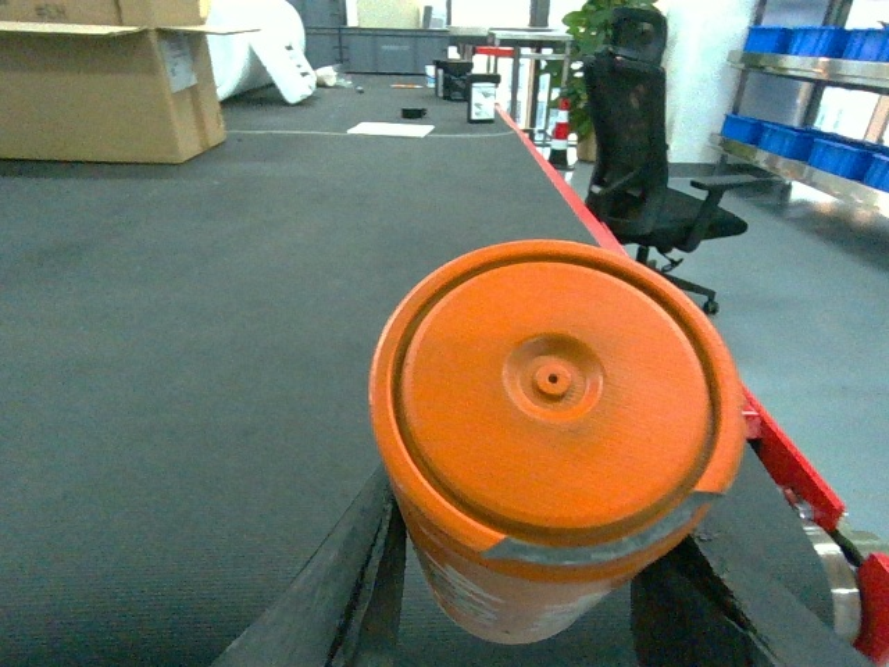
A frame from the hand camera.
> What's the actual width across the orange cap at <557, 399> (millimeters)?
44 millimeters.
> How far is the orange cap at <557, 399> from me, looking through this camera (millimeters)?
66 millimeters.
